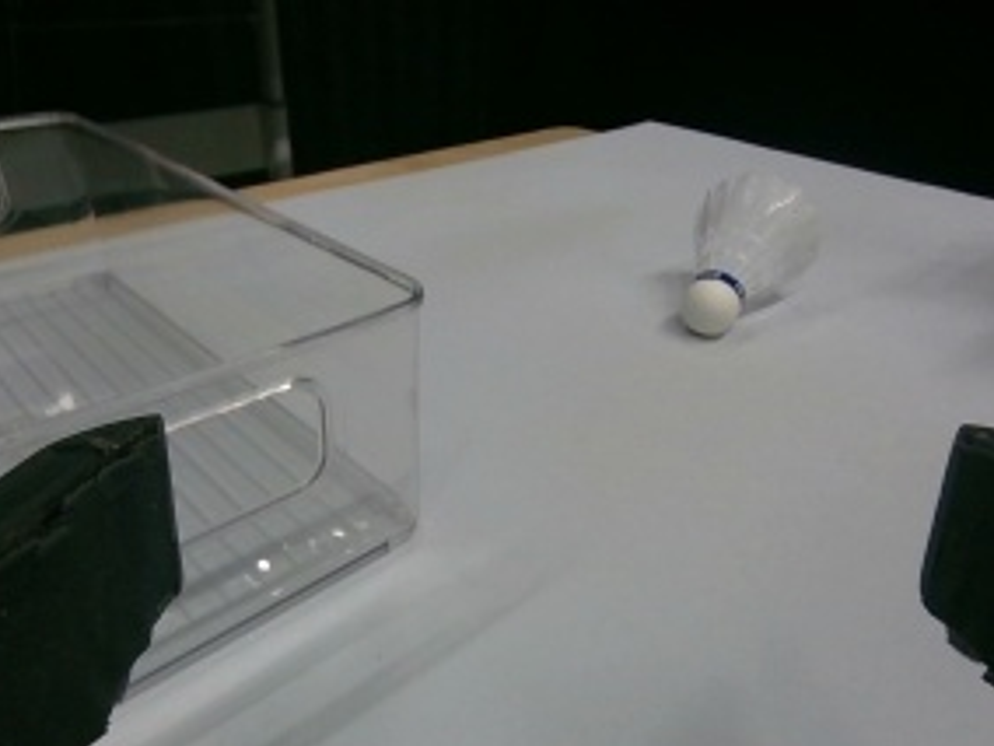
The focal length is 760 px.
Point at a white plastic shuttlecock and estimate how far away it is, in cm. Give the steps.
Location: (761, 218)
Endpoints: (699, 248), (806, 267)
Size in the image = sqrt((806 - 699)^2 + (267 - 248)^2) = 109 px
Physical size: about 5.3 cm
Depth = focal length * physical size / size in the image = 760 * 5.3 / 109 = 37.0 cm
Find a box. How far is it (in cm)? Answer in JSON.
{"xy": [12, 288], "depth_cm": 36.3}
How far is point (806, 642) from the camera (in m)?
0.203
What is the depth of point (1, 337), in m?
0.321
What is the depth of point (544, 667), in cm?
19.3
